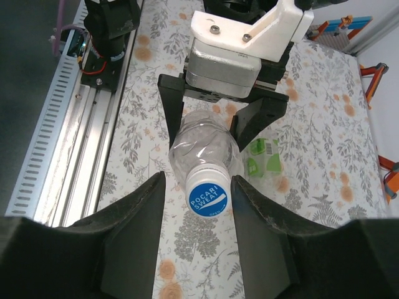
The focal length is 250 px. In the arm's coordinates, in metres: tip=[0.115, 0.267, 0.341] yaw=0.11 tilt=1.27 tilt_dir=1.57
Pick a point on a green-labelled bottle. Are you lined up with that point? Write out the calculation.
Green-labelled bottle: pixel (262, 163)
Where the gripper would land if lowered vertically: (195, 181)
Gap right in the picture ~ 0.229 m
Gap up in the picture ~ 0.123 m
Picture right, in the arm's axes = (cos(yaw), sin(yaw)) = (cos(0.11), sin(0.11)) = (0.994, 0.110)
Picture up, in the arm's axes = (-sin(yaw), cos(yaw)) = (-0.110, 0.994)
Move = gap right * picture right + gap up * picture up = 0.229 * (0.994, 0.110) + 0.123 * (-0.110, 0.994) = (0.214, 0.147) m
Target = tip + move = (0.115, 0.267) + (0.214, 0.147) = (0.329, 0.414) m
Length of the move = sqrt(0.214**2 + 0.147**2) = 0.260 m
Lined up (within 0.02 m)? 0.260 >= 0.02, so no
